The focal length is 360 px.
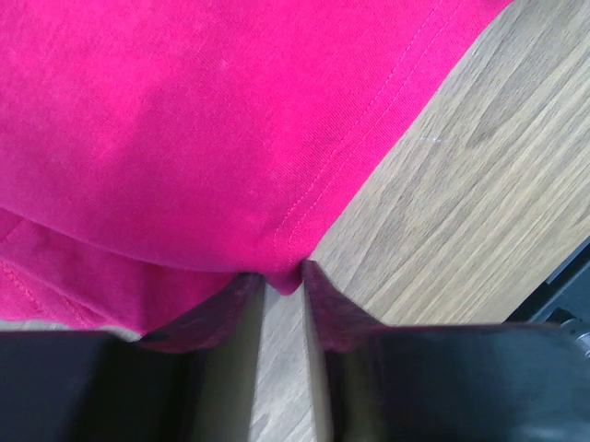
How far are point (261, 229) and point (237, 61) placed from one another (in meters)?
0.06

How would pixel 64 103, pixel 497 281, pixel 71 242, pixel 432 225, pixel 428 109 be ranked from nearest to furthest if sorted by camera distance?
pixel 64 103 → pixel 71 242 → pixel 428 109 → pixel 432 225 → pixel 497 281

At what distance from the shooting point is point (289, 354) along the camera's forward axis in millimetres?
181

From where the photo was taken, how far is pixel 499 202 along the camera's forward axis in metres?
0.17

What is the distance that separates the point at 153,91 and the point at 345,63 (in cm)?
5.8

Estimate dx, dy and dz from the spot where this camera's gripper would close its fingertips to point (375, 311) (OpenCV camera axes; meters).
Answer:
(0.045, 0.027, 0.033)

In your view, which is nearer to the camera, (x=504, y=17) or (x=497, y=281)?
(x=504, y=17)

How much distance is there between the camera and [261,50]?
0.10 meters

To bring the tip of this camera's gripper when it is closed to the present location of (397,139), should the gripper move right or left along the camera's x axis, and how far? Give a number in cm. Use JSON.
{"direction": "right", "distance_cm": 4.4}

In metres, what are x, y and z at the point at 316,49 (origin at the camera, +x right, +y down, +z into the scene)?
(0.006, -0.053, 0.107)

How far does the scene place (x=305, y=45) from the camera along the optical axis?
0.346 feet

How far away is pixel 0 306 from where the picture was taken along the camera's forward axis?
0.379 feet

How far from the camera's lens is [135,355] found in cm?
3.9

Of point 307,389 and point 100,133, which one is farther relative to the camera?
point 307,389

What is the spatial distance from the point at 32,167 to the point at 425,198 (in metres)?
0.14

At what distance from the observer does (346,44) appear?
109 mm

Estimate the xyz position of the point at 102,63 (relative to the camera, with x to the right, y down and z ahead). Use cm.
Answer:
(-5.1, -4.2, 9.3)

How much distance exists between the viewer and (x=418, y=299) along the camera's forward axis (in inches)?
7.37

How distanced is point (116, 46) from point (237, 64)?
0.03 meters

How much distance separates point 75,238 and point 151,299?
3.3 centimetres

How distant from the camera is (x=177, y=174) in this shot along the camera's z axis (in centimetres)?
11.2

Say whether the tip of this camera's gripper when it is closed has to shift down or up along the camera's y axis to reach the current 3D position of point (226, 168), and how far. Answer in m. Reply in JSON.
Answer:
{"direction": "up", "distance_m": 0.035}

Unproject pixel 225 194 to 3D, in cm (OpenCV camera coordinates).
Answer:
(-2.4, -1.1, 12.1)

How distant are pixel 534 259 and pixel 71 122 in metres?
0.22

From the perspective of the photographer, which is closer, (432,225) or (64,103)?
(64,103)

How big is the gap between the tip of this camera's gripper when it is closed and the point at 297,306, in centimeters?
2.8

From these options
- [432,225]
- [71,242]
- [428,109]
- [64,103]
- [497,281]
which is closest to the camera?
[64,103]
